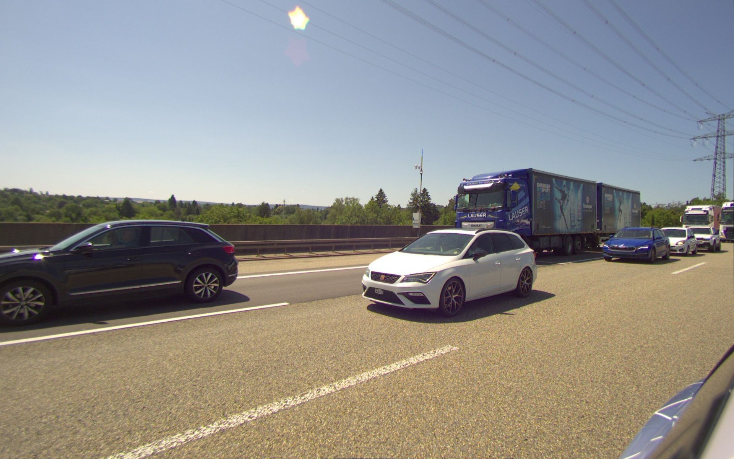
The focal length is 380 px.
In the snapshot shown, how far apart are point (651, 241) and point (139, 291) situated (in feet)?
59.5

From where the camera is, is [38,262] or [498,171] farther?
[498,171]

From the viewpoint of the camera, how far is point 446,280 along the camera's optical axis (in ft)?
20.1

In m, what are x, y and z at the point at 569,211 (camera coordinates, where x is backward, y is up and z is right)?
(-19.03, 0.67, 10.41)

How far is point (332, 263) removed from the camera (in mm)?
14562

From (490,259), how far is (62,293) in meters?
7.08

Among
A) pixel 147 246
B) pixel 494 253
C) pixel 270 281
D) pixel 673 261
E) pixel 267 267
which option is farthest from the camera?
pixel 673 261

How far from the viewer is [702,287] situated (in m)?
9.21

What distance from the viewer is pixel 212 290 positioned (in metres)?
7.28

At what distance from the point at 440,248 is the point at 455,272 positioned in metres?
1.86

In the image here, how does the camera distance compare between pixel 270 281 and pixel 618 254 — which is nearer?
pixel 270 281

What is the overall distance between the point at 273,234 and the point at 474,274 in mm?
12694

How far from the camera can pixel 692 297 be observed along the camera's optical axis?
7882 millimetres

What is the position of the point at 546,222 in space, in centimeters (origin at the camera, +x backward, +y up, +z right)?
(-1738, 11, 845)

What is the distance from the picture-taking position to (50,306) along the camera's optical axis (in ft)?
18.9

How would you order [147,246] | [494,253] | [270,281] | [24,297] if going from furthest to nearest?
[270,281]
[494,253]
[147,246]
[24,297]

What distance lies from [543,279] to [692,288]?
3.18 metres

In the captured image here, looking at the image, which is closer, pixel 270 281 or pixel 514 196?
pixel 270 281

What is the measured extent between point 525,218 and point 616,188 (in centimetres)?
1144

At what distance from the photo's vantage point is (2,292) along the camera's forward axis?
5.41 meters

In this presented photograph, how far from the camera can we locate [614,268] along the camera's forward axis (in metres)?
13.1

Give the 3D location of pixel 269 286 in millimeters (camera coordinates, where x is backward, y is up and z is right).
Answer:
(-8876, -1385, -2165)

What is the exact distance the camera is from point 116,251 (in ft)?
20.7
